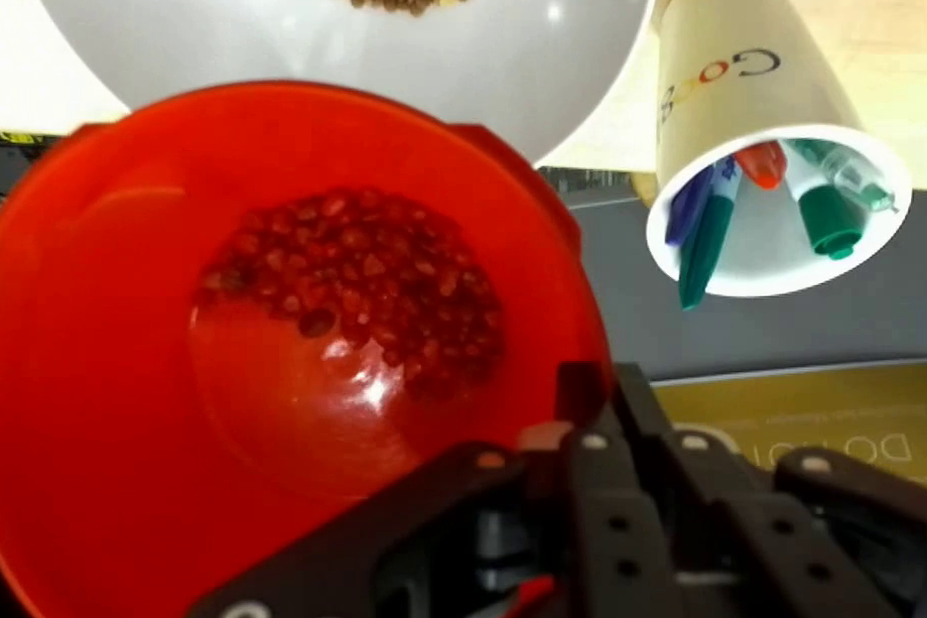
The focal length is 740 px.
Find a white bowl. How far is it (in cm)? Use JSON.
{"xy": [506, 60], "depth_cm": 26.1}
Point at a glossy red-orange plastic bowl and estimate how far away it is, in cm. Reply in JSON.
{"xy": [156, 434], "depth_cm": 19.9}
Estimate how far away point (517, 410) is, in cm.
20.4
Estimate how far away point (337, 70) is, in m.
0.285
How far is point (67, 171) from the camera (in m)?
0.152
